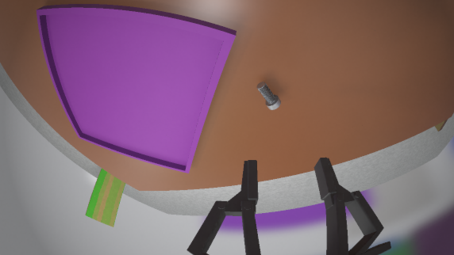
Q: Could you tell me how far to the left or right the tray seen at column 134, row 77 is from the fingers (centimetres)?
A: 15.2 left
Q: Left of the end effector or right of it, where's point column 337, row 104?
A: right
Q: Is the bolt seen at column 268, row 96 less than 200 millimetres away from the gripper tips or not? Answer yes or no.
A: yes
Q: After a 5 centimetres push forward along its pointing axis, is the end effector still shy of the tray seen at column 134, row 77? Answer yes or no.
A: yes
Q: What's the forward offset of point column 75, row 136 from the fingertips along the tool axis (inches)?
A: 3.5
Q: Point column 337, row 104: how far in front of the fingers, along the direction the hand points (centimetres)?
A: 8.6
